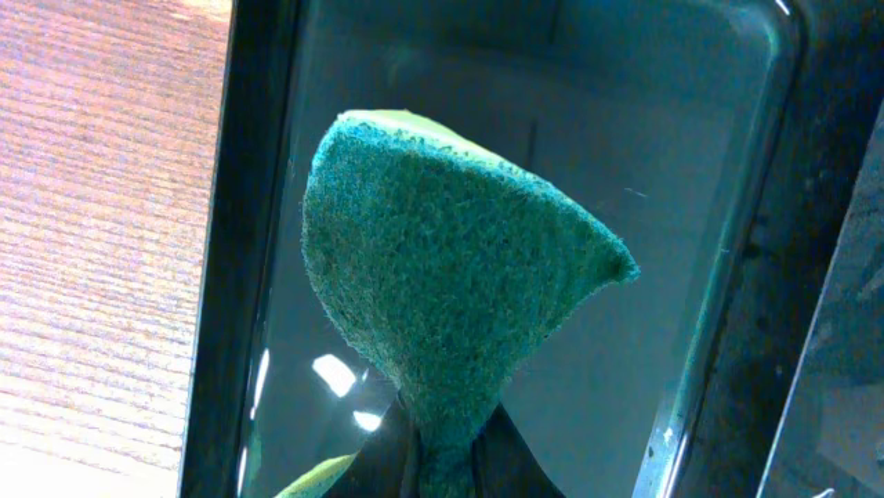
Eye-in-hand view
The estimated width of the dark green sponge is 5 cm.
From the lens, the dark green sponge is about 8 cm away.
